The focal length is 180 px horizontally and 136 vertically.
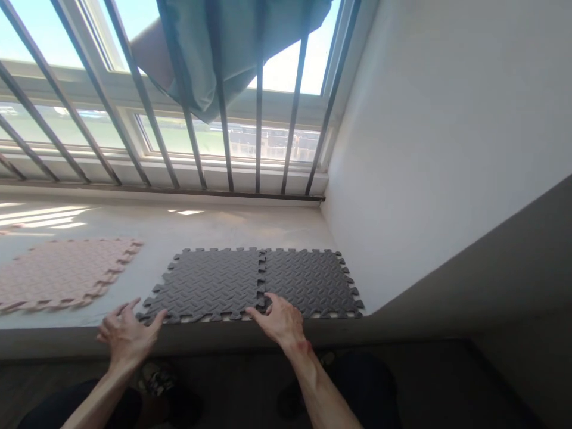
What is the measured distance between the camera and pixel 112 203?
973 mm

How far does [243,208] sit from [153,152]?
541 millimetres

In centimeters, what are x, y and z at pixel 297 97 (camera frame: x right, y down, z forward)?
(3.7, -50.8, 62.1)

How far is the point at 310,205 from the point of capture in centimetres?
103.8

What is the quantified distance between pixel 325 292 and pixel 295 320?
17.4 centimetres

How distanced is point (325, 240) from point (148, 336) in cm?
64.0

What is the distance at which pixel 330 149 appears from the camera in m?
0.86

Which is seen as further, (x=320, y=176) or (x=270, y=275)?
(x=320, y=176)

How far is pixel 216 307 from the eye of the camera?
0.48 m

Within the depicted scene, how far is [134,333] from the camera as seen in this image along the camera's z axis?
369mm

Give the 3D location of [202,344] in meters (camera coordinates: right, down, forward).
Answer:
(-0.396, 0.817, 0.865)

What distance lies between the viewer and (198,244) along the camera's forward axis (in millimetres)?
699

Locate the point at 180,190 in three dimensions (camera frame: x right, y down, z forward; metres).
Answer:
(-0.501, -0.147, 0.891)

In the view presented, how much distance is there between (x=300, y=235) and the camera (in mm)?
798

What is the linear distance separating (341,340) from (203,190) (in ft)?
3.38

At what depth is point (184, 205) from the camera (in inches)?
38.64

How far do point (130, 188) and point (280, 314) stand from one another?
0.97m

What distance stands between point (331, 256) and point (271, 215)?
393 mm

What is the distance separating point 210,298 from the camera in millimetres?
502
